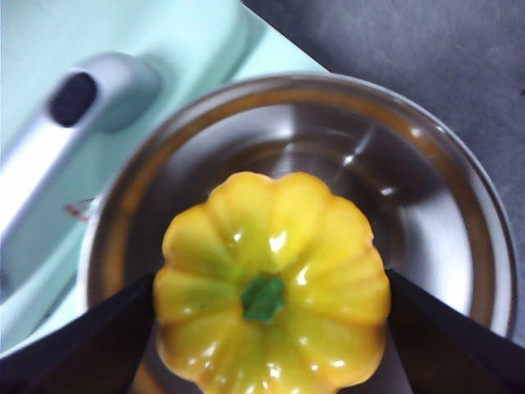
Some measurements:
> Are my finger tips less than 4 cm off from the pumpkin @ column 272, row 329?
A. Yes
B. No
A. Yes
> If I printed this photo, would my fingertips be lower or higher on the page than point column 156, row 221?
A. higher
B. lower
B. lower
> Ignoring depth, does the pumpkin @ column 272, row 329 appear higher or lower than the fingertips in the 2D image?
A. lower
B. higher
A. lower
